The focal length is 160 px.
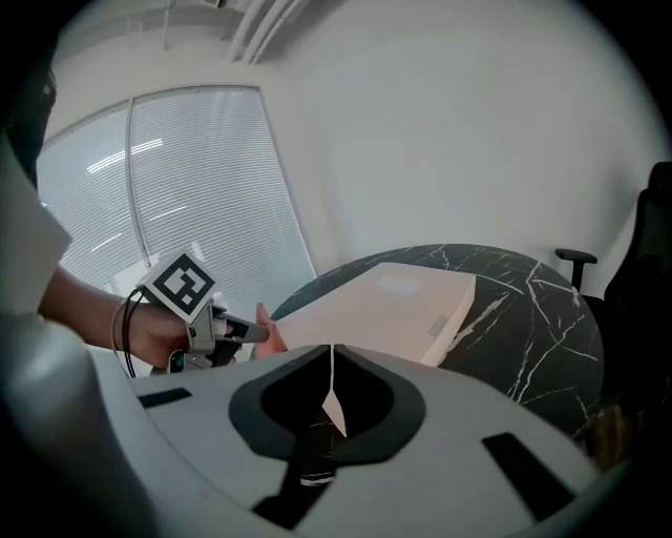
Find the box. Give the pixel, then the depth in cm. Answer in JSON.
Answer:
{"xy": [383, 305], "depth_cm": 25.4}

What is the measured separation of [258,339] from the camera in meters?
0.223

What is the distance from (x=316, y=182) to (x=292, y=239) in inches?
21.94

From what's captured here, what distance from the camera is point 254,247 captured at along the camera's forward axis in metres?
1.081

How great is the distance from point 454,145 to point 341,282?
0.854 m

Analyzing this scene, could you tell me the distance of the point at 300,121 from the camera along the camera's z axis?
1.086 meters

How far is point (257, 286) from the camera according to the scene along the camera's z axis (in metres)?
1.105

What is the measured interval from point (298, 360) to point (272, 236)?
1216 mm

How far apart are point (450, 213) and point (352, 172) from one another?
70.9 cm

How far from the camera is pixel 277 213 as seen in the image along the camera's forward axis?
117.2 cm

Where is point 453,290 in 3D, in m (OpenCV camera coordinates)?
(0.191, 0.038, 0.223)

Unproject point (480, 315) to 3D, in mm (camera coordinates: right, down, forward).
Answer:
(256, 86, 217)

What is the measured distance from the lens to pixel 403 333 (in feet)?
0.606

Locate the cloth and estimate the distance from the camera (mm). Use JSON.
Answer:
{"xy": [265, 348], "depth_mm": 240}

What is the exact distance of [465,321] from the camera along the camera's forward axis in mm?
224

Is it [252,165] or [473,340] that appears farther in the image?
[252,165]

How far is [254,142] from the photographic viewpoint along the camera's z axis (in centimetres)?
97.5

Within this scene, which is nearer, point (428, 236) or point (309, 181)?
point (428, 236)
